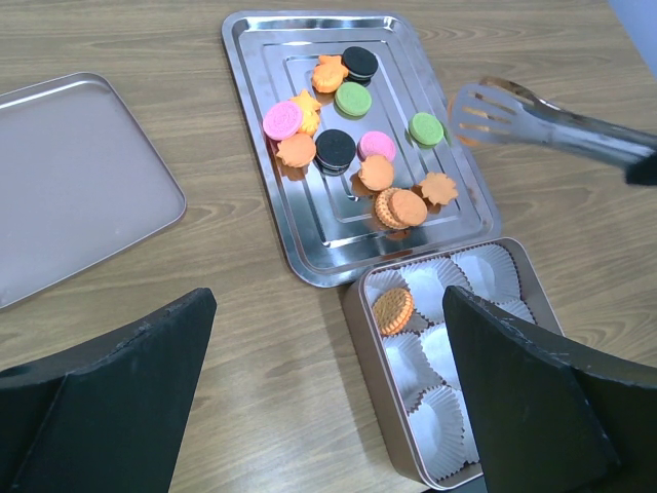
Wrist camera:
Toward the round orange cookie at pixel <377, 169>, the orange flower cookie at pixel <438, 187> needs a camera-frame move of 0.072 meters to the left, 0.016 meters up and 0.019 meters back.
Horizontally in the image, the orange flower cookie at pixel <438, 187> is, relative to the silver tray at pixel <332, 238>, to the right.
